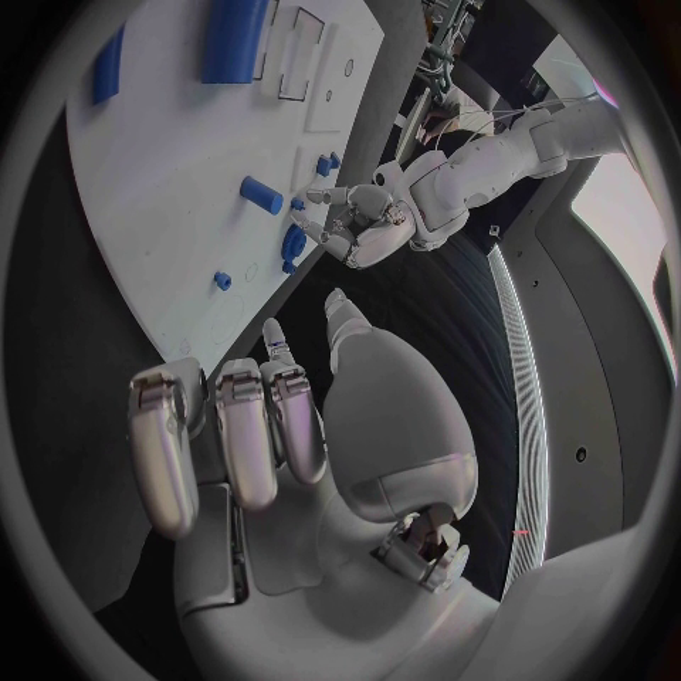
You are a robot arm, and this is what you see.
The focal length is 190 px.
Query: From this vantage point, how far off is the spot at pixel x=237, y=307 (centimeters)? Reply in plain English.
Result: The spot at pixel x=237, y=307 appears at a camera distance of 23.8 cm.
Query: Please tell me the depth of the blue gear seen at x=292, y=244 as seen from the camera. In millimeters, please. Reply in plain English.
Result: Looking through the camera, the blue gear seen at x=292, y=244 is about 287 mm away.
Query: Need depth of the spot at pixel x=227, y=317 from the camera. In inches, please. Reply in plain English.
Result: The spot at pixel x=227, y=317 appears at a camera distance of 8.8 in.
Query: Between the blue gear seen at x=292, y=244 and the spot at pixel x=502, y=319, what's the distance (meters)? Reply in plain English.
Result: The estimated distance from the spot at pixel x=502, y=319 to the blue gear seen at x=292, y=244 is 2.287 m.
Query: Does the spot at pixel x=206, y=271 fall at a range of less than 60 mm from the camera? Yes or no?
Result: no
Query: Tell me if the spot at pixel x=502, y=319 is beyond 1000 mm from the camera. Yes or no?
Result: yes
